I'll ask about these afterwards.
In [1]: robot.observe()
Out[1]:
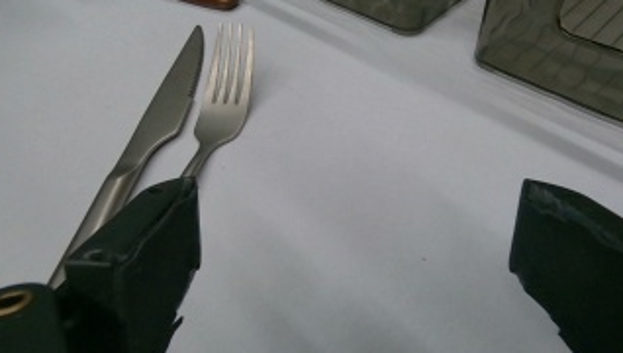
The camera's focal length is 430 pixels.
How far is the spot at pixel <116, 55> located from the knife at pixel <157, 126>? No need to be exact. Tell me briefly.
Roughly 0.08 m in a straight line.

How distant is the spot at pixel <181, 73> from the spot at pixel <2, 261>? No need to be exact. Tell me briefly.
Just about 0.12 m.

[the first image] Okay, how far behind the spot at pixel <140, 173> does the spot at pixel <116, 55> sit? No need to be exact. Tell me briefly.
0.07 m, approximately.

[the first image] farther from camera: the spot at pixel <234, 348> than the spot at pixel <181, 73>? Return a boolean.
False

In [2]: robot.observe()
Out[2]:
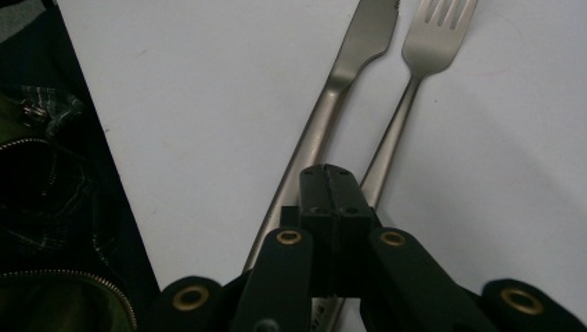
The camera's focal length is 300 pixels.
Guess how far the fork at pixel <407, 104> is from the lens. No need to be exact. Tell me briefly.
Roughly 0.12 m.

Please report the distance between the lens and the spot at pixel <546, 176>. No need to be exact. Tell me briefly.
Somewhere near 0.11 m.

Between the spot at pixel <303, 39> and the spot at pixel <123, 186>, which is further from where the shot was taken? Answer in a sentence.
The spot at pixel <303, 39> is further.

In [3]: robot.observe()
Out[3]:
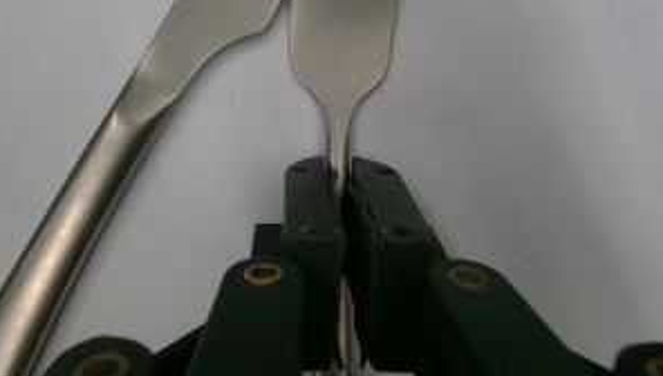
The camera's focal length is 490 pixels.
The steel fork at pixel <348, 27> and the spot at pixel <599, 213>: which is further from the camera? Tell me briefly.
The spot at pixel <599, 213>.

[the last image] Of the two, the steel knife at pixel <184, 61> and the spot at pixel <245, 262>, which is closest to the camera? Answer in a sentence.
The nearer one is the spot at pixel <245, 262>.

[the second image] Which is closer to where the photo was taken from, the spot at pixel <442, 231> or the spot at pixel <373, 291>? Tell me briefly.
The spot at pixel <373, 291>, I think.

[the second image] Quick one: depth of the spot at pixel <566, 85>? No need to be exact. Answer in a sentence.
I'd estimate 0.12 m.

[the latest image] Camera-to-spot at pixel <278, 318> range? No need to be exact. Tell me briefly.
Roughly 0.06 m.

